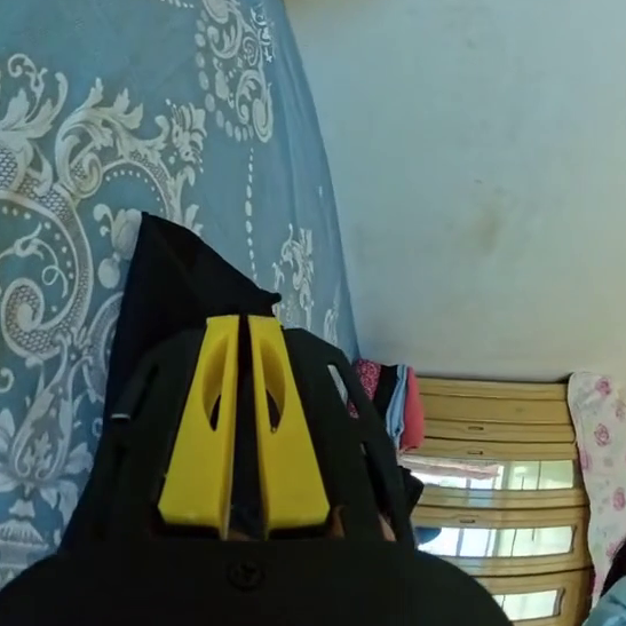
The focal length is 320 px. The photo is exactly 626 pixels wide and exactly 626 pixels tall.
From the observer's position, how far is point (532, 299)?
117.8 centimetres

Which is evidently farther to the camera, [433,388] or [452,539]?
[433,388]

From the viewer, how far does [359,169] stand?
0.833 meters

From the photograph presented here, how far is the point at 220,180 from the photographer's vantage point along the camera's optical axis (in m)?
0.303

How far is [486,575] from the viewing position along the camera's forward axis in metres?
1.254

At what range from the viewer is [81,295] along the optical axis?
0.149 m

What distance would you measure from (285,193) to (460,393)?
68.75 inches

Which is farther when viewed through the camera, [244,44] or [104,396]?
[244,44]

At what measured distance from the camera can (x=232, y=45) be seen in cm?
30.7

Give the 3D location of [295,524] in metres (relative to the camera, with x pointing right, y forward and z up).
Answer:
(-0.002, 0.060, -0.045)

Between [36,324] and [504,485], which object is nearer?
[36,324]

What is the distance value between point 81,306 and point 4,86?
12.9 cm

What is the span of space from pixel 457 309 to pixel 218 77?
4.199 feet

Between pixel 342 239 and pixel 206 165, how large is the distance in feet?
2.716

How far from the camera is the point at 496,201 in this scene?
0.850 meters

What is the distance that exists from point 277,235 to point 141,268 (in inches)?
12.22

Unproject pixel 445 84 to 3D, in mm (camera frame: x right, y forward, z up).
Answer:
(322, 602, 506)

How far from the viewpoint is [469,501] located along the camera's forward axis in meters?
1.501

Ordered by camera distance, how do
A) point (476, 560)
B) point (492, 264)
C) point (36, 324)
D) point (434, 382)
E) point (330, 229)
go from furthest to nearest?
1. point (434, 382)
2. point (476, 560)
3. point (492, 264)
4. point (330, 229)
5. point (36, 324)

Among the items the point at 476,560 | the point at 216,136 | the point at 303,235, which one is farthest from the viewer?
the point at 476,560

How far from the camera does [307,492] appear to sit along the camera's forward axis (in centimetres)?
6.4

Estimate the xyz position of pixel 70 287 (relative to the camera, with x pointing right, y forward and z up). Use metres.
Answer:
(-0.130, 0.141, 0.016)

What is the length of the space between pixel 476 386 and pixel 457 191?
1372 millimetres
